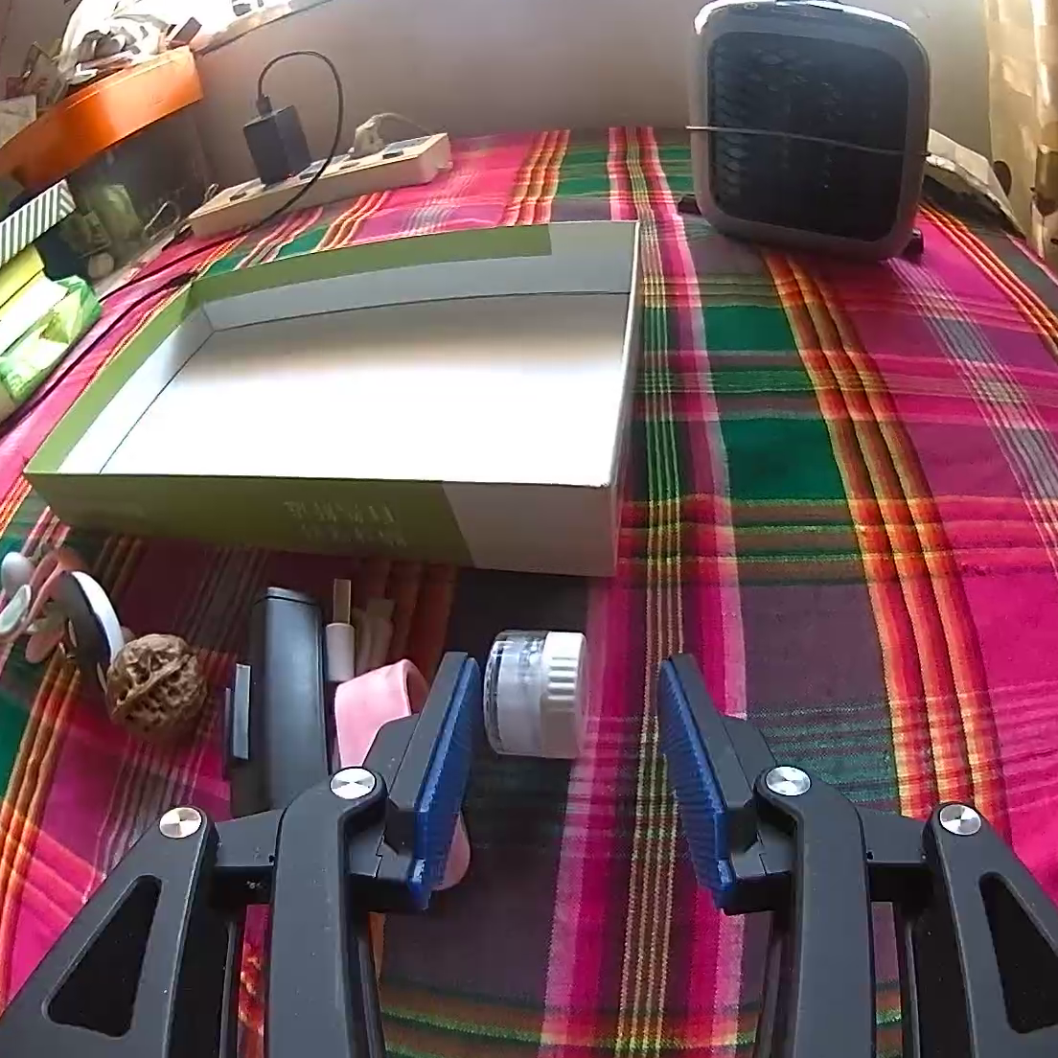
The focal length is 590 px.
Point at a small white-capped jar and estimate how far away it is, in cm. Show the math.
Location: (537, 692)
Endpoints: (531, 757), (535, 630)
Size in the image = √((535 − 531)² + (757 − 630)²) = 127 px
Physical size ≈ 2.7 cm
Distance from the camera = focal length × physical size / size in the image = 590 × 2.7 / 127 = 12.5 cm
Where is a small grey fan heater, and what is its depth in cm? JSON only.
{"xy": [808, 125], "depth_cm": 20.6}
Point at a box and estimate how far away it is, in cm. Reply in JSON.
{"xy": [377, 398], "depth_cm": 21.5}
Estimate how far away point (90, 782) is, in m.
0.12
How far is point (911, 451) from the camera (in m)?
0.17
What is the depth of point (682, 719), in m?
0.09
